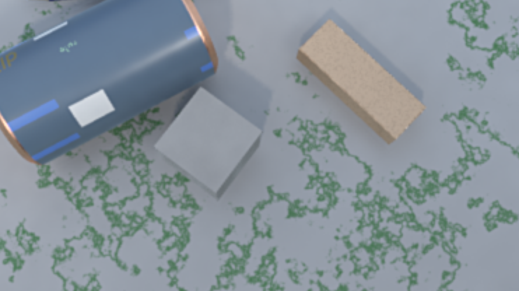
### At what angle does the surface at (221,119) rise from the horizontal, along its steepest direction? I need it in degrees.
0°

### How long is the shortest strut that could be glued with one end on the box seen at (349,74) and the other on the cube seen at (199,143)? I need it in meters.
0.057 m

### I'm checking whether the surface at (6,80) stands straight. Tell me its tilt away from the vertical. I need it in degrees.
79°

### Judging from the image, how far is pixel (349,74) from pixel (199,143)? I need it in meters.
0.104 m

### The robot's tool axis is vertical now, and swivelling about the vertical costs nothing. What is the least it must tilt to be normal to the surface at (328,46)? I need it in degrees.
0°

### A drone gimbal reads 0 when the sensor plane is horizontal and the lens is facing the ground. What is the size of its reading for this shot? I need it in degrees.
11°

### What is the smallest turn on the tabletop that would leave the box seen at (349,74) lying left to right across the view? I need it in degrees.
44°

